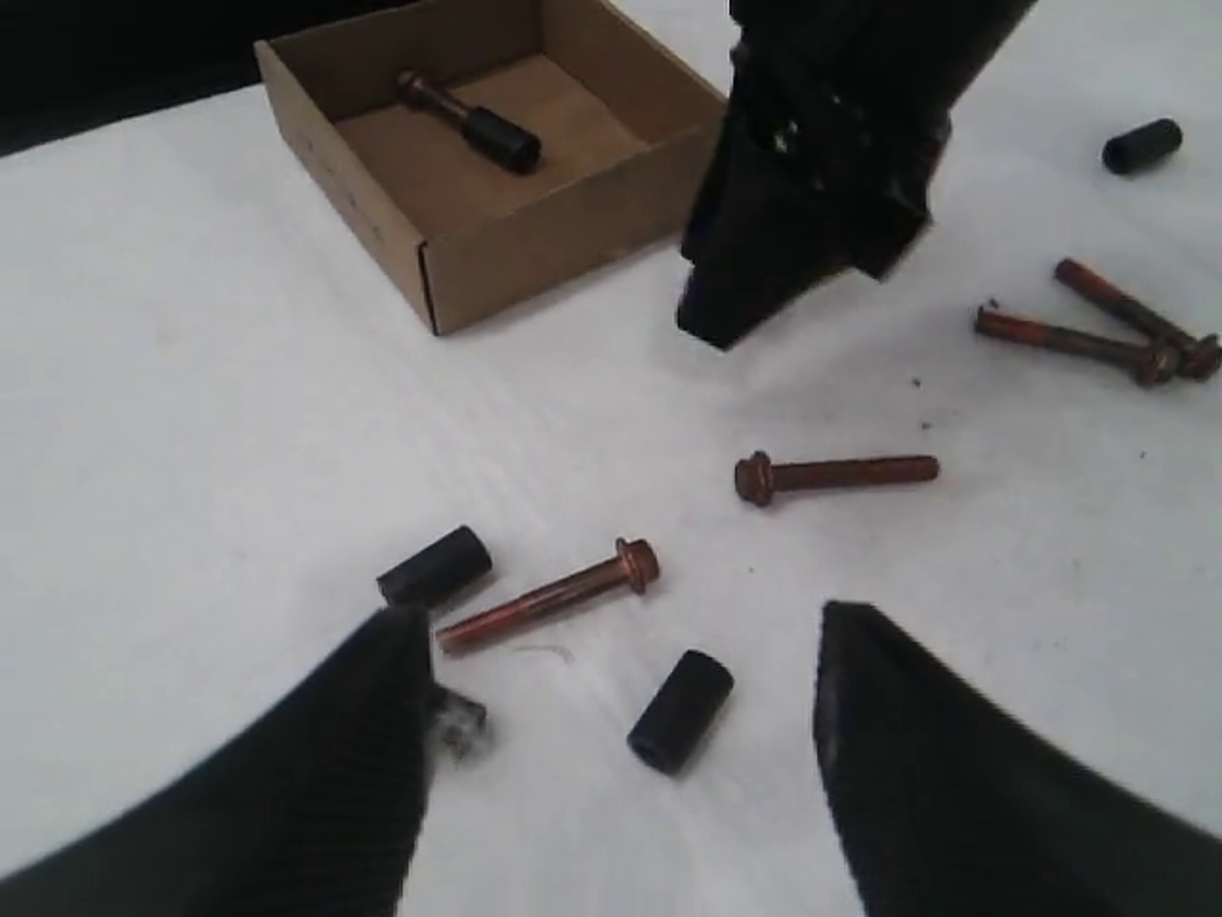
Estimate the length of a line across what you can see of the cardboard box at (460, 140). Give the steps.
Real size ≈ 15.7 cm
Edges: (331, 198), (665, 50)
Size in pixels = √((665 - 331)² + (198 - 50)²) = 365 px
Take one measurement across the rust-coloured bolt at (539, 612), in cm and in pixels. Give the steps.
Real size ≈ 6.5 cm
Edges: (466, 650), (653, 554)
Size in pixels = √((653 - 466)² + (650 - 554)²) = 210 px
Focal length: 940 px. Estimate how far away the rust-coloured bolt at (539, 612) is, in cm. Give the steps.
Depth = focal length · real size / size in pixels = 940 · 6.5 / 210 = 29.1 cm
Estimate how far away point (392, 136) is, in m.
0.439
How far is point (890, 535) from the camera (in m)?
0.323
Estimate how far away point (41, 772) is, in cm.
27.1
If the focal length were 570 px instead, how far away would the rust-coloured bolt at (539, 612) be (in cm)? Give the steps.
Depth = focal length · real size / size in pixels = 570 · 6.5 / 210 = 17.6 cm
